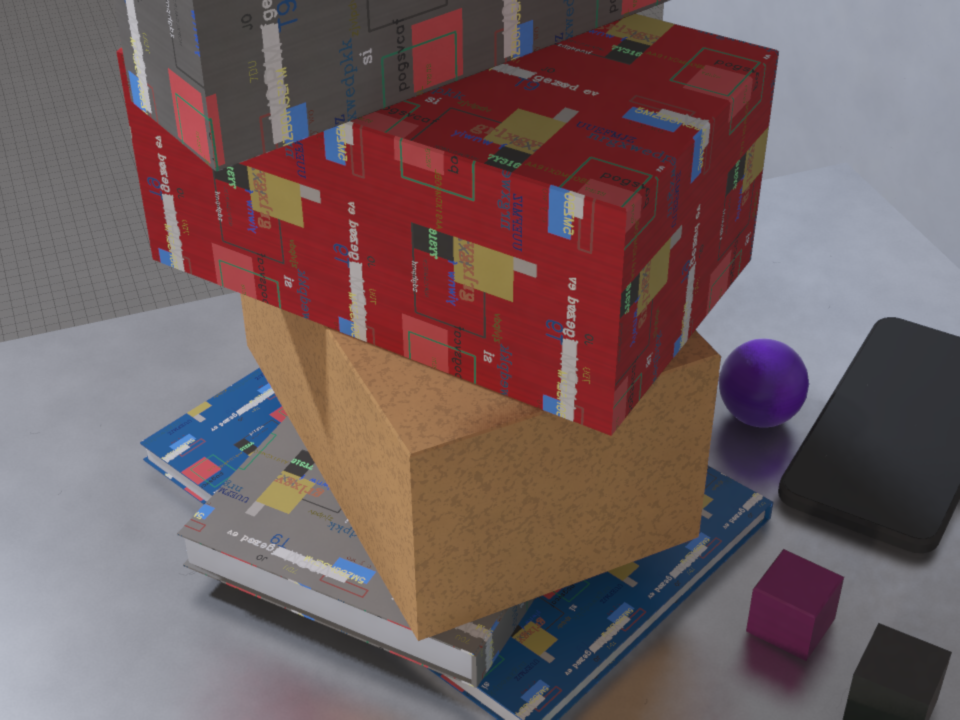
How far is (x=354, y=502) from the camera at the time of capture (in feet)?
1.86

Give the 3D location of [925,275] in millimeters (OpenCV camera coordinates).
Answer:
(229, -43, 764)

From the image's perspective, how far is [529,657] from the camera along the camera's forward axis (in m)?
0.56

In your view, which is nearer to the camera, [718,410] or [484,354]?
[484,354]

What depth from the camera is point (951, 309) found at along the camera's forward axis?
2.432 ft

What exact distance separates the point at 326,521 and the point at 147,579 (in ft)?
0.26

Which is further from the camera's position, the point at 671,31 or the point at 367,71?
the point at 671,31

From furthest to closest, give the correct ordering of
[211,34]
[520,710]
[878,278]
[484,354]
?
[878,278] > [520,710] > [484,354] > [211,34]

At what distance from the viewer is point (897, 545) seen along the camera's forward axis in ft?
2.01

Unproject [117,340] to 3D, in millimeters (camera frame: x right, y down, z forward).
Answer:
(-176, -9, 725)

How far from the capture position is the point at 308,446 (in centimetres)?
61.5

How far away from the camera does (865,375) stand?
689 mm

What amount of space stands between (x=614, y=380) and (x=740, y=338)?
0.27 meters

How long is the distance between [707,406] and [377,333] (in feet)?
0.40

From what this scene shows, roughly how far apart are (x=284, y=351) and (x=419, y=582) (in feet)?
0.43

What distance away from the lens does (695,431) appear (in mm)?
539

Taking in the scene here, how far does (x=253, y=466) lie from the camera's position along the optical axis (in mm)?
612
